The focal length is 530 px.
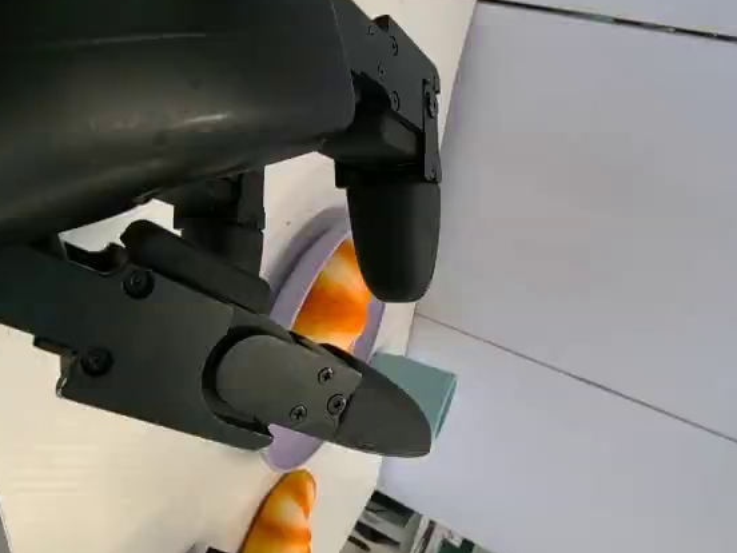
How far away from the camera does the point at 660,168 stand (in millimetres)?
516

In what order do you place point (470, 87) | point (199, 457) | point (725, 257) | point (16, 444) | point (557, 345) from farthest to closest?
1. point (557, 345)
2. point (470, 87)
3. point (725, 257)
4. point (199, 457)
5. point (16, 444)

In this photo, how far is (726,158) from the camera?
1.589 ft

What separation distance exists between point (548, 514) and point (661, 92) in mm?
578

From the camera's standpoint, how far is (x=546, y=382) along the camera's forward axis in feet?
2.211

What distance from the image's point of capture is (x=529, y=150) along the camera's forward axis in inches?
22.69

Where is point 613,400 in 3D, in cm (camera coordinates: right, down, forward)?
(29.2, 14.8, 63.1)

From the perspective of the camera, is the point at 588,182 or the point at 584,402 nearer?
the point at 588,182

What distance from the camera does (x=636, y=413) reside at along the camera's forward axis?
0.623m

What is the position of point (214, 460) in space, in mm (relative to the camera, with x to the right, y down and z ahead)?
(-99, 118, 338)

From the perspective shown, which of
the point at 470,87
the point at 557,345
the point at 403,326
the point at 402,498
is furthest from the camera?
the point at 402,498

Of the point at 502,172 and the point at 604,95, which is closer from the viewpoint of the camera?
the point at 604,95

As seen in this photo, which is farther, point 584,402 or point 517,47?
point 584,402

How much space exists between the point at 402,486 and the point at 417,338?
30.7 cm

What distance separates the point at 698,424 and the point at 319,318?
1.610ft

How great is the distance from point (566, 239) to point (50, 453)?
1.744ft

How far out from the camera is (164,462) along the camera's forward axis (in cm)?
28.4

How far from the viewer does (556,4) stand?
516 millimetres

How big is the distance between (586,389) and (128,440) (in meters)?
0.553

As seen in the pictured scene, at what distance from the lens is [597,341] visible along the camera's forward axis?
0.615m

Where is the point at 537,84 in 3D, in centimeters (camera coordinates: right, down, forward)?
(17.8, -20.3, 54.9)

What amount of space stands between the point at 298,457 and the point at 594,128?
0.427 m

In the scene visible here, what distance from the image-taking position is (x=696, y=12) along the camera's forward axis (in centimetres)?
46.0
